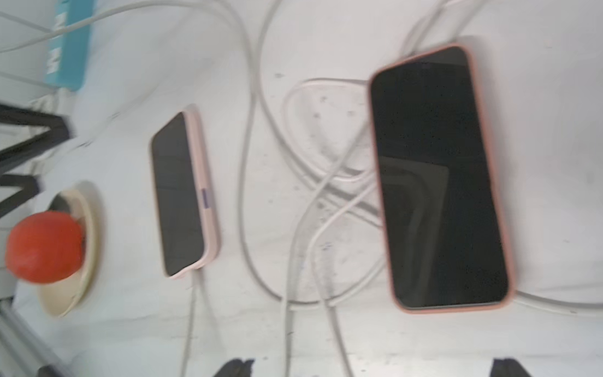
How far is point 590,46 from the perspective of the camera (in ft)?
0.567

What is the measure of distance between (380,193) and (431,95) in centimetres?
6.8

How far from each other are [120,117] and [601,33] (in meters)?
0.529

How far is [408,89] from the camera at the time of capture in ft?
0.766

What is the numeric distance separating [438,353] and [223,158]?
0.255 metres

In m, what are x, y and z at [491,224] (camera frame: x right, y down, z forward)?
(0.107, 0.019, 0.191)

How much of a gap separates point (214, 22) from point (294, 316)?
294 millimetres

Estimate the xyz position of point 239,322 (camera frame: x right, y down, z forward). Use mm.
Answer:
(-50, 108, 344)

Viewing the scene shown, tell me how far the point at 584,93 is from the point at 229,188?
0.978ft

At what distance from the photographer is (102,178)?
0.541 meters

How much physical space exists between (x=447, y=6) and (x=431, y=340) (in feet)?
0.682

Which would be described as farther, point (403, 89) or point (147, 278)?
point (147, 278)

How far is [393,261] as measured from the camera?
0.755 ft

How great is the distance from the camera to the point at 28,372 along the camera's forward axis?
61.3cm

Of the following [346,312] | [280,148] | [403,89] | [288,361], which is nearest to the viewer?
[403,89]

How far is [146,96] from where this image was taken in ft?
1.605

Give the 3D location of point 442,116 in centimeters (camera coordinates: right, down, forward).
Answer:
(8.8, -4.2, 21.6)

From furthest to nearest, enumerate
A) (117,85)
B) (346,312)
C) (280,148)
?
(117,85)
(280,148)
(346,312)

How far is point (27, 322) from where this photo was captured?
0.648 m

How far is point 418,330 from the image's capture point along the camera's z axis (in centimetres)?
23.2

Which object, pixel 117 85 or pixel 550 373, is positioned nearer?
pixel 550 373

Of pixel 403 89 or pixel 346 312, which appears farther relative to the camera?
pixel 346 312

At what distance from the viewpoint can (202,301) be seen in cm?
38.0
